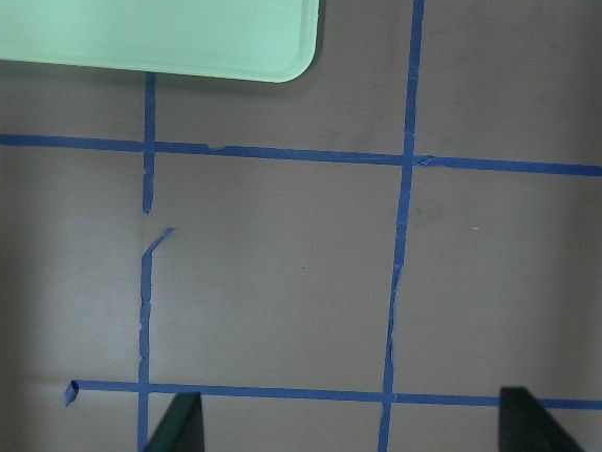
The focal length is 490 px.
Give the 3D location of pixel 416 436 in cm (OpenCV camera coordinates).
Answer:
(12.0, 21.8, 50.2)

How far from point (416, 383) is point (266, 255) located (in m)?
0.201

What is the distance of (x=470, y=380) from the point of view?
49.4 cm

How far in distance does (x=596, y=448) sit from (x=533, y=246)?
23.2cm

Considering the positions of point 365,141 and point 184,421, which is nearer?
point 184,421

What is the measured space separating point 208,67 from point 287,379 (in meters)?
0.311

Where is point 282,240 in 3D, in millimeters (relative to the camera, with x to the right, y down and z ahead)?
(-18, 14, 473)

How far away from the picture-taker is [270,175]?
464 millimetres

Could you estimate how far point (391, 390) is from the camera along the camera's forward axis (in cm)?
49.4

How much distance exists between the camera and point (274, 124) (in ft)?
1.503

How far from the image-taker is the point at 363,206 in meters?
0.469

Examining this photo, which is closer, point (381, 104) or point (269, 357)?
point (381, 104)

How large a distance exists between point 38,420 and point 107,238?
7.91 inches

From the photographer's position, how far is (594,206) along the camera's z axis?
1.550 feet

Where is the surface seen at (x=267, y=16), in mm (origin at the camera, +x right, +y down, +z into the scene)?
(-30, -191, 443)

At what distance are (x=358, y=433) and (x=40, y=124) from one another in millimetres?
433

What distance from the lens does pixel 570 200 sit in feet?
1.546

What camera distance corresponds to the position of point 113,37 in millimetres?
444

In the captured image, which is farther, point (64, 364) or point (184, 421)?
point (64, 364)

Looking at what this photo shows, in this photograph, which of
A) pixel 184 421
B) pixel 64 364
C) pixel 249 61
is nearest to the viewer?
pixel 184 421

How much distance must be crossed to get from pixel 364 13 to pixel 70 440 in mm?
509

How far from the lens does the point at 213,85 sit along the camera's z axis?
0.453 metres

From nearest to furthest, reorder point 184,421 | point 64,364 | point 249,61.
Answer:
point 184,421
point 249,61
point 64,364
